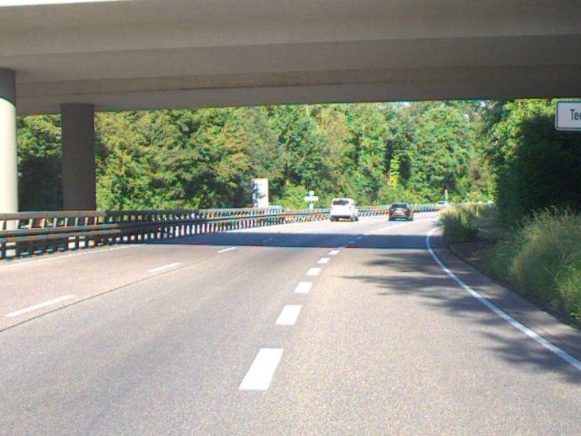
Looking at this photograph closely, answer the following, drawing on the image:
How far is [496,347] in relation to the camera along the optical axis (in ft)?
46.1

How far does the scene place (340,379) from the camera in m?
11.4

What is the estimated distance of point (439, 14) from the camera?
108 feet

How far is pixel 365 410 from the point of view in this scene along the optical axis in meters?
9.73

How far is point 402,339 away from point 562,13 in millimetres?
19615

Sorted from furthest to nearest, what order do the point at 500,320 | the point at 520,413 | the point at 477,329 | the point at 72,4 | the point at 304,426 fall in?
the point at 72,4
the point at 500,320
the point at 477,329
the point at 520,413
the point at 304,426

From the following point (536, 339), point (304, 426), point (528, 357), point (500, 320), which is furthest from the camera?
point (500, 320)

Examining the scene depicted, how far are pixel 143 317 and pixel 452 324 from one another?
13.5 feet

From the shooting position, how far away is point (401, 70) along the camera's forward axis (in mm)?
42754

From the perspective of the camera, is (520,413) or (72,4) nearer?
(520,413)

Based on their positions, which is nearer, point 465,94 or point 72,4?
point 72,4

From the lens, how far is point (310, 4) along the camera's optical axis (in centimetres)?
3259

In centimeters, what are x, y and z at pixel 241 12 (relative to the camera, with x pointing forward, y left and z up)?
(3326, 125, 507)

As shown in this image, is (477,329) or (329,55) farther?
(329,55)

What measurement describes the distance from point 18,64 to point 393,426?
29.3 metres

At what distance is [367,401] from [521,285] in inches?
532

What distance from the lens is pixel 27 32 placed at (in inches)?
1389

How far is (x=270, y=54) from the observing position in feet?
117

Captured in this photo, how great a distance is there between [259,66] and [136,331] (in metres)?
22.6

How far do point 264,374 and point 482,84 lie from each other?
3292 centimetres

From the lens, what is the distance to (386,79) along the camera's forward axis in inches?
1689

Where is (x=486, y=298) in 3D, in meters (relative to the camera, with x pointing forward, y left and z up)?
(21.55, -3.30, -1.29)

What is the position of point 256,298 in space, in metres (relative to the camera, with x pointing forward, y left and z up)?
(21.16, 0.56, -1.26)
